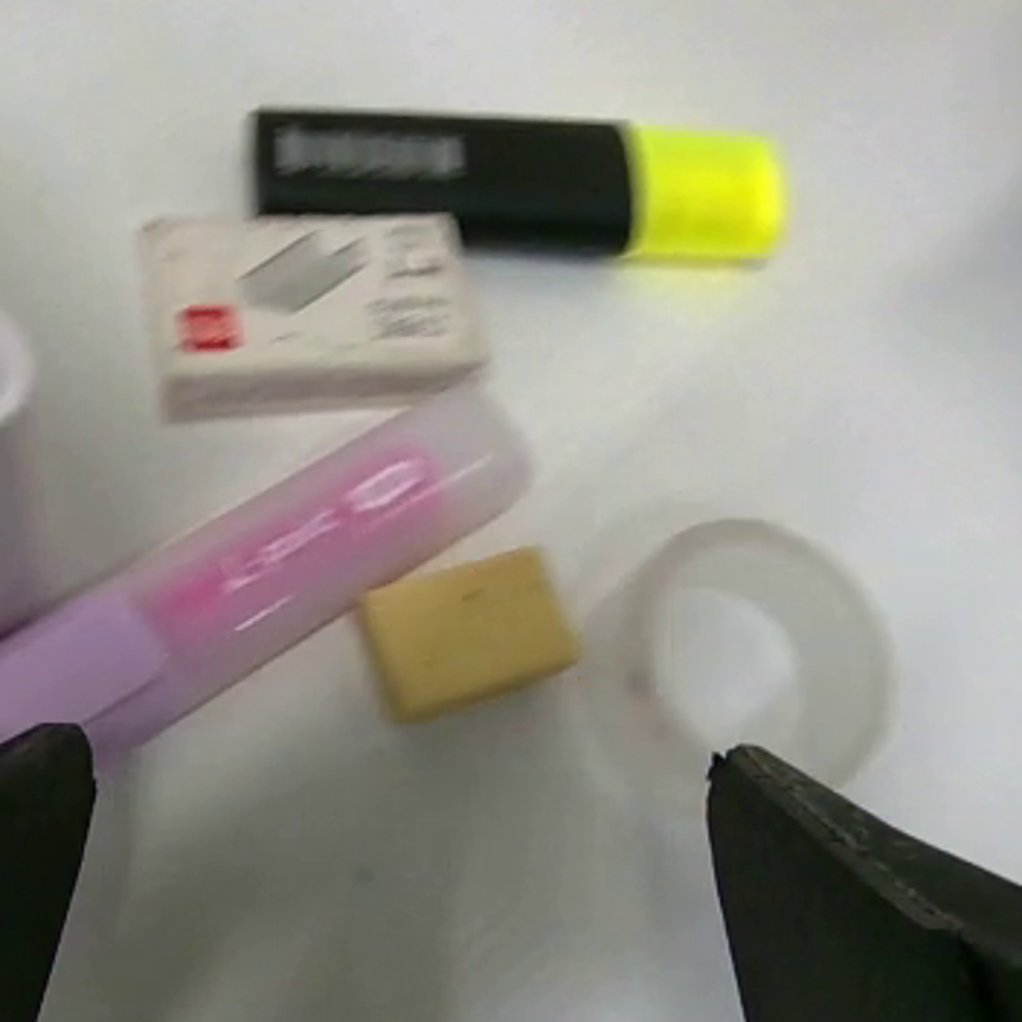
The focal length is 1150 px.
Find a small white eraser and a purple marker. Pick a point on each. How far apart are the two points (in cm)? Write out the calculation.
Small white eraser: pixel (280, 312), depth ≈ 19.2 cm
Purple marker: pixel (216, 602), depth ≈ 18.1 cm
Gap in the image plane ≈ 5.0 cm
Depth gap = 19.2 - 18.1 = 1.1 cm
Straight-line distance = √(gap in the image plane² + depth gap²) = √(5.0² + 1.1²) = 5.1 cm
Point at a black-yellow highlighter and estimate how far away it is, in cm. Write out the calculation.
Location: (526, 181)
Edge pixels: (254, 173), (782, 197)
Apparent span = √((782 - 254)² + (197 - 173)²) = 529 px
Actual span ≈ 10.5 cm
Distance from the camera = focal length × actual span / apparent span = 1150 × 10.5 / 529 = 22.8 cm
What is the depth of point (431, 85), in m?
0.232
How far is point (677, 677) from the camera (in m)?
0.209
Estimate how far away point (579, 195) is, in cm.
21.6
